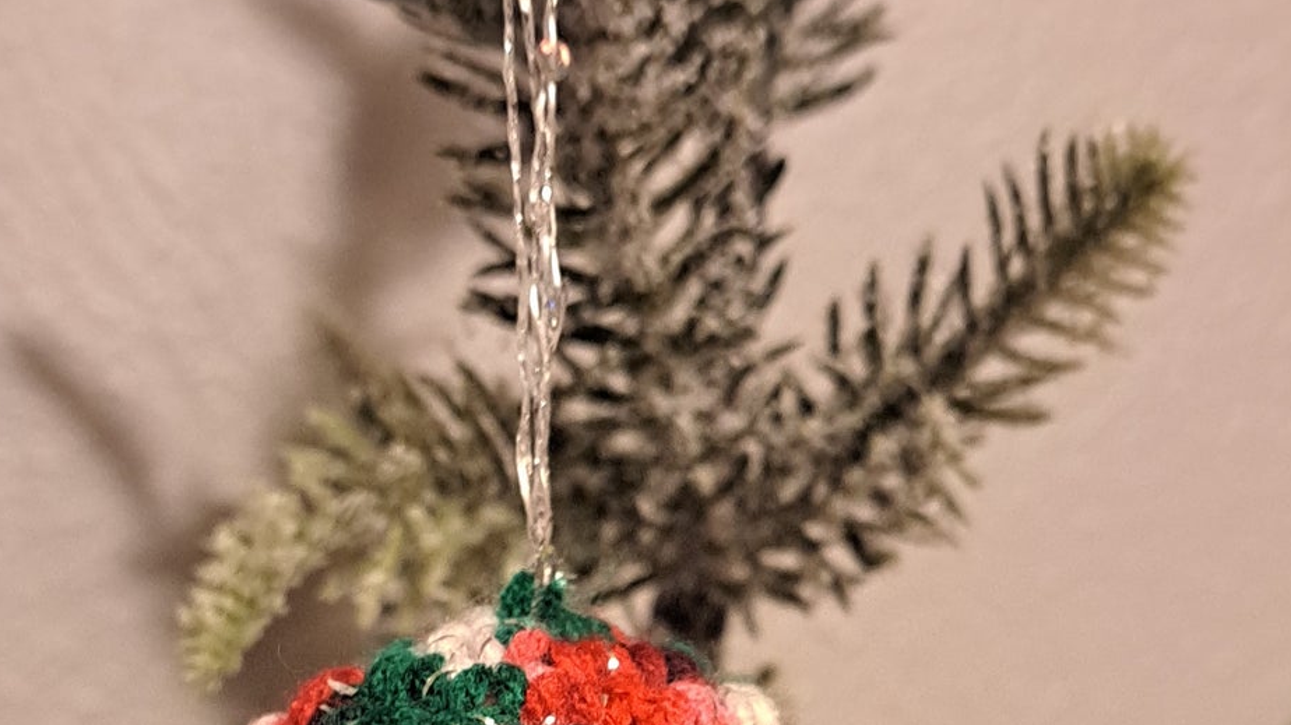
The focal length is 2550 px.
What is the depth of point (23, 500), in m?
0.307
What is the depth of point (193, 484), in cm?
30.7
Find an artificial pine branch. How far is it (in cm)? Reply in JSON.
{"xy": [368, 516], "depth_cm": 23.7}
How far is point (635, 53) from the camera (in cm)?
21.6
